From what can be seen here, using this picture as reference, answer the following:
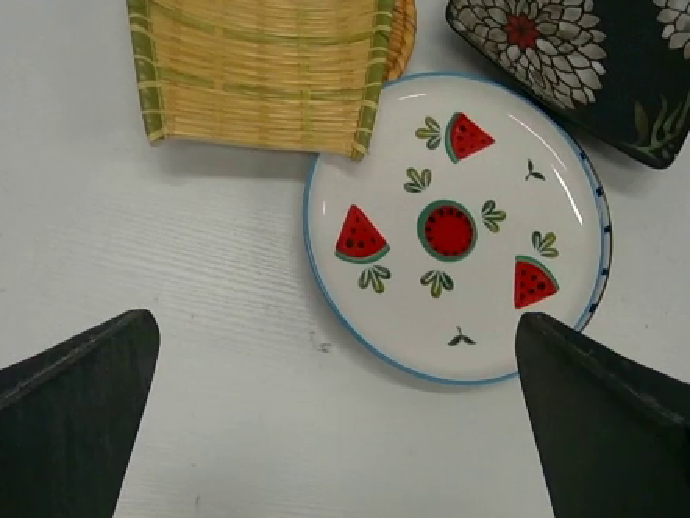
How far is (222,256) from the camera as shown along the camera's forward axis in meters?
0.39

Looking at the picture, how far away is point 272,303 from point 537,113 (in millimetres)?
221

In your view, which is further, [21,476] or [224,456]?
[224,456]

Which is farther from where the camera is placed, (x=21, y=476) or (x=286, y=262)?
(x=286, y=262)

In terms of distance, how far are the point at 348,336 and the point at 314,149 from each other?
0.12m

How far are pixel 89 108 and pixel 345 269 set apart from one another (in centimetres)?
19.2

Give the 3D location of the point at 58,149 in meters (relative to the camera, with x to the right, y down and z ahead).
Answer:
(-0.178, -0.069, 0.381)

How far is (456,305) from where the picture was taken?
393 mm

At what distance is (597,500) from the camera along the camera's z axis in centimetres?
10.0

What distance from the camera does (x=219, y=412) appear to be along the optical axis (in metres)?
0.37

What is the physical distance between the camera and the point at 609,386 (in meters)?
0.10

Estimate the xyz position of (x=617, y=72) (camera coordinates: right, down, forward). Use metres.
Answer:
(0.192, -0.132, 0.422)

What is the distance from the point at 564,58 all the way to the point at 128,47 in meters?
0.29

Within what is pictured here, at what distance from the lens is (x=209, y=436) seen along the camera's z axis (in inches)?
14.49

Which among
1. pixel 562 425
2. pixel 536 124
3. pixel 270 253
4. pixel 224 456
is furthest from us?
pixel 536 124

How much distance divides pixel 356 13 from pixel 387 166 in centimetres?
10.0

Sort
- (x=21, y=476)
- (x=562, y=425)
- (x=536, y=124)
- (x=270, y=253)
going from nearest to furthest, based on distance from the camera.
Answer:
(x=21, y=476) < (x=562, y=425) < (x=270, y=253) < (x=536, y=124)

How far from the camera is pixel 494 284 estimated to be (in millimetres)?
400

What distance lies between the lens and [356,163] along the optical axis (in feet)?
1.26

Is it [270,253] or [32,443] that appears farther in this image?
[270,253]

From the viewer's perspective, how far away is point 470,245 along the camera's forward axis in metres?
0.40

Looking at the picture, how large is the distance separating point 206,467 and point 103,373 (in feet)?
0.88

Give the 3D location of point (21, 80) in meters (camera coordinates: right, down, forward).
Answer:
(-0.204, -0.113, 0.385)
